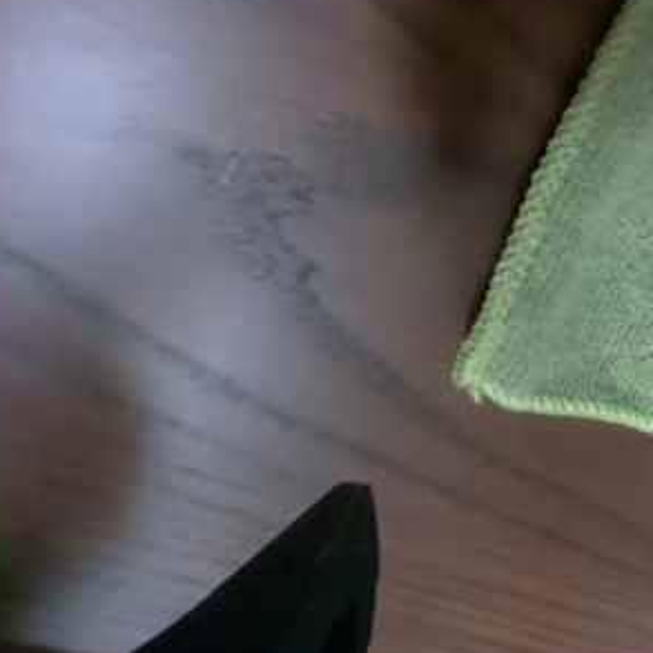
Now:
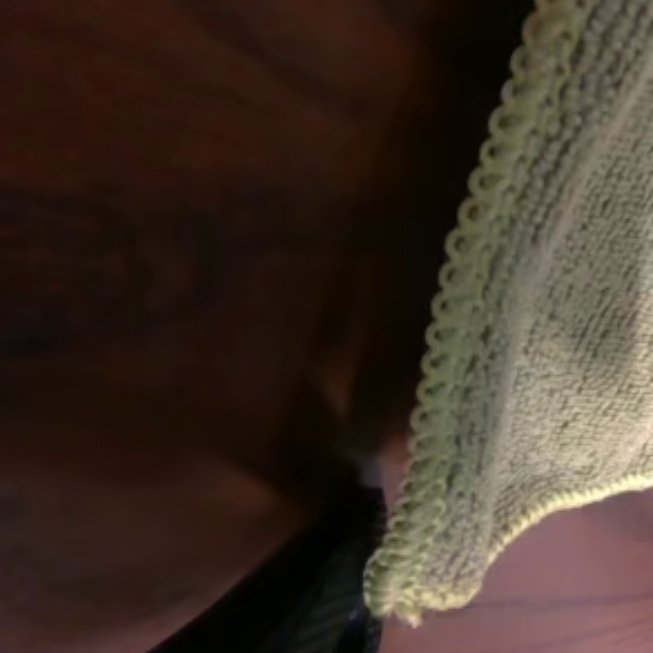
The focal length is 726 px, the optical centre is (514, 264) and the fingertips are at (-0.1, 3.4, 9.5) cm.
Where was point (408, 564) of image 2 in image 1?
[478, 357]
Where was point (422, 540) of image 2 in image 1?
[487, 343]
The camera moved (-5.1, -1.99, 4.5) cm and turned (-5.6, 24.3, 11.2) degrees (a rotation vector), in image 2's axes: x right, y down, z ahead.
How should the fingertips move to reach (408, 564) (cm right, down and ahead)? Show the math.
In image 1: (478, 357)
Lens distortion: small
Corrected for the turn = (478, 357) rotated by (5.6, -24.3, -11.2) degrees = (161, 330)
Disparity in x = 161 − 408 = -247 px
Pixels from centre = 161 − 514 = -353 px
Depth = (focal length × move right − pixels from centre × move ahead) / disparity = (726 × (-5.1) − (-353) × 4.5) / (-247) = (-3702.6 − (-1588.5)) / (-247) = -2114.1 / (-247) = 8.6 cm
Right of the camera = (x − centre x) × depth / focal length = (408 − 514) × 8.6 / 726 = -1.3 cm
Down from the camera = (y − centre y) × depth / focal length = (564 − 264) × 8.6 / 726 = 3.6 cm
Offset = (right, down, depth) − fingertips = (-1.3, 3.6, 8.6) − (-0.1, 3.4, 9.5) = (-1.2, 0.2, -0.9) cm
If I closed now, would that point be between the fingertips? yes
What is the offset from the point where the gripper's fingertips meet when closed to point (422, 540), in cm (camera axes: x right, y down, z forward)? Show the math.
In image 1: (487, 343)
Lens distortion: small
Corrected for the turn = (487, 343) rotated by (5.6, -24.3, -11.2) degrees = (168, 313)
Disparity in x = 168 − 422 = -254 px
Pixels from centre = 168 − 514 = -346 px
Depth = (focal length × move right − pixels from centre × move ahead) / disparity = (726 × (-5.1) − (-346) × 4.5) / (-254) = (-3702.6 − (-1557)) / (-254) = -2145.6 / (-254) = 8.4 cm
Right of the camera = (x − centre x) × depth / focal length = (422 − 514) × 8.4 / 726 = -1.1 cm
Down from the camera = (y − centre y) × depth / focal length = (540 − 264) × 8.4 / 726 = 3.2 cm
Offset = (right, down, depth) − fingertips = (-1.1, 3.2, 8.4) − (-0.1, 3.4, 9.5) = (-1.0, -0.2, -1.1) cm
If I closed now, would that point be between the fingertips? yes
